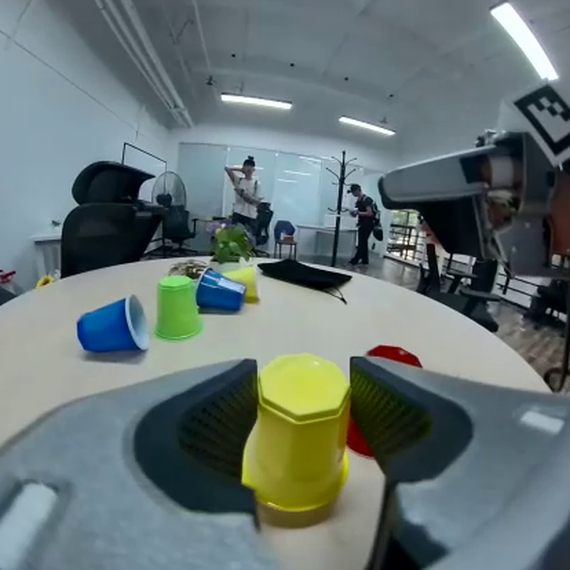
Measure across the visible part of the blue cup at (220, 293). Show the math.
Actual span ≈ 5.9 cm
Endpoints: (219, 309), (222, 276)
Span in the image = √((222 − 219)² + (309 − 276)²) = 33 px
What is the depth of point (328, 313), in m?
0.398
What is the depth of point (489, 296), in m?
0.924
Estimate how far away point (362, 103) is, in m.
3.864
